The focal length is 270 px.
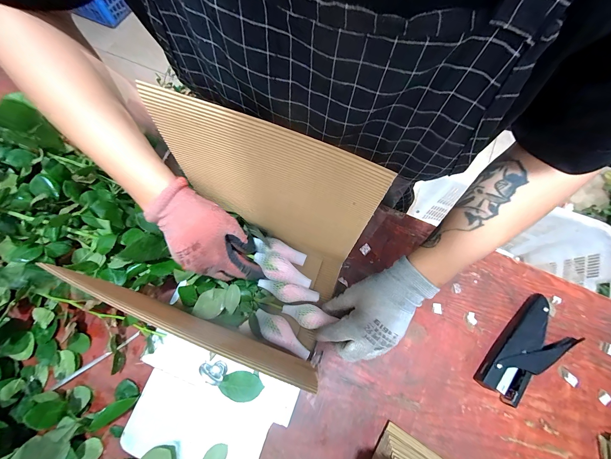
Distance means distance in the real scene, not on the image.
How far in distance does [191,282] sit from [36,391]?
0.864 feet

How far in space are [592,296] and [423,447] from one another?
1.134 ft

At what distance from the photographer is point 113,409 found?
338 millimetres

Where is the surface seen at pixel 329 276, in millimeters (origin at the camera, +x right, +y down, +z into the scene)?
(35, 70, 392)

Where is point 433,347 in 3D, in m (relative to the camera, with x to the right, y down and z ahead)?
(0.184, 0.170, 0.381)

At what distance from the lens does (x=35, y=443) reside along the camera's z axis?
1.025ft

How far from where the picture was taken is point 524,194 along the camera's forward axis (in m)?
0.263

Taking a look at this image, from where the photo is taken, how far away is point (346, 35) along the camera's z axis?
0.470 ft

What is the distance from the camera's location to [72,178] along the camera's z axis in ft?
1.383

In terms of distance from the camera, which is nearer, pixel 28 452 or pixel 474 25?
pixel 474 25

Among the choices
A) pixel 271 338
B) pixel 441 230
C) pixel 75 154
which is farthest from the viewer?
pixel 75 154

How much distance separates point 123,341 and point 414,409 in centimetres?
42.6

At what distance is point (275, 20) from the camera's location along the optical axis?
0.151 meters

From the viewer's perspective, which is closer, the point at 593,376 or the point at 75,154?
the point at 593,376

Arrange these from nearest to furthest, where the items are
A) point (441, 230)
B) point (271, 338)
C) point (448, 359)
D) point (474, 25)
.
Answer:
point (474, 25), point (441, 230), point (271, 338), point (448, 359)

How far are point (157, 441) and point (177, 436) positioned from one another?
0.081 feet

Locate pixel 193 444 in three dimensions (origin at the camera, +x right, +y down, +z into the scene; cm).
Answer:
(-14.3, 27.5, 34.0)

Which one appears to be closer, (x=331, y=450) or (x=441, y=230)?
(x=441, y=230)

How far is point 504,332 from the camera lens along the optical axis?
0.378 metres

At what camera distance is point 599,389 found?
0.362 meters

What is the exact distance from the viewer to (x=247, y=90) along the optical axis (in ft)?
0.671

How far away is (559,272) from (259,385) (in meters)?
1.273

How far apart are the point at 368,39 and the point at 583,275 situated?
4.257 feet
